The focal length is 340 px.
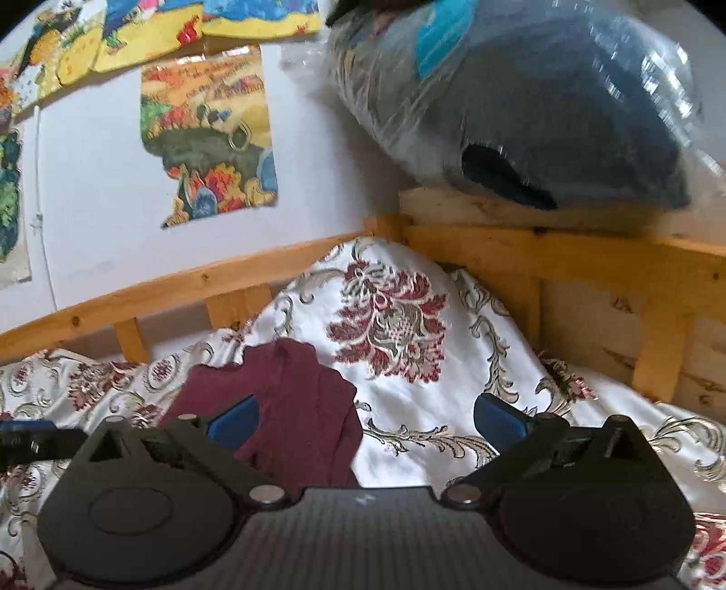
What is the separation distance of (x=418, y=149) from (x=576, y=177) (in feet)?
0.752

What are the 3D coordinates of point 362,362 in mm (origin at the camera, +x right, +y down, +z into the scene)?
(-6, 51, 369)

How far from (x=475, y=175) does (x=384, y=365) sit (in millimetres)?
221

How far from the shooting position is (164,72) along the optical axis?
451mm

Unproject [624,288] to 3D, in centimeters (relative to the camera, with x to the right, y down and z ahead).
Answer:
(22.6, -2.4, 23.3)

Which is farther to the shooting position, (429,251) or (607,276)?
(429,251)

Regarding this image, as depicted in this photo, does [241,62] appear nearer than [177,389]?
No

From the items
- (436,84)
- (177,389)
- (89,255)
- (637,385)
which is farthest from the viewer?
(89,255)

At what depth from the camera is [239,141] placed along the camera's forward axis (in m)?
0.549

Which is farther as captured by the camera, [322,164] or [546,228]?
[322,164]

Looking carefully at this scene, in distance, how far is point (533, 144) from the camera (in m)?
0.208

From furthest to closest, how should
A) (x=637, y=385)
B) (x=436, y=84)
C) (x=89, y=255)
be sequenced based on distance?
(x=89, y=255), (x=436, y=84), (x=637, y=385)

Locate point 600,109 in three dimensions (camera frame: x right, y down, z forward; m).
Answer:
(0.146, -0.129, 0.142)

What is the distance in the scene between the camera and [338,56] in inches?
16.91

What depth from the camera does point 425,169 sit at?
39.9 centimetres

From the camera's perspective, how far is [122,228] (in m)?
0.505

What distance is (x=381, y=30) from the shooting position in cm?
34.0

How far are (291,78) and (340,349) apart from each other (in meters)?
0.556

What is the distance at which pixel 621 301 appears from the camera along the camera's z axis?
25.7 centimetres

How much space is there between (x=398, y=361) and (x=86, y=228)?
637 millimetres

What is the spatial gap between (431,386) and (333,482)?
156mm

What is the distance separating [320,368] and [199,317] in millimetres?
366

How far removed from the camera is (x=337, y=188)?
0.636 meters
